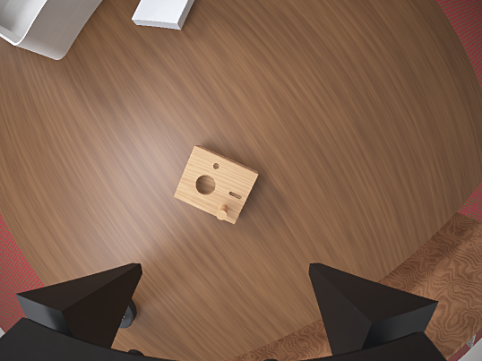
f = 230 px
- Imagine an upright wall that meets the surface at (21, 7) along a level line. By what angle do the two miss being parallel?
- 90°
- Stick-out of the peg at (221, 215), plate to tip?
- 26 millimeters
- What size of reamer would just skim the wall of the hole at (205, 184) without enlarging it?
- 22 millimeters
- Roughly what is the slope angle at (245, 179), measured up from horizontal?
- 0°
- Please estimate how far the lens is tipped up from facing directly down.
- 9°
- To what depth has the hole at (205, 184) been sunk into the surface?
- 15 millimeters
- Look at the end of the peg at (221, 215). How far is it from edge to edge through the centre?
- 10 millimeters
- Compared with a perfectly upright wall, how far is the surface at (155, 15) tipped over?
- 88°
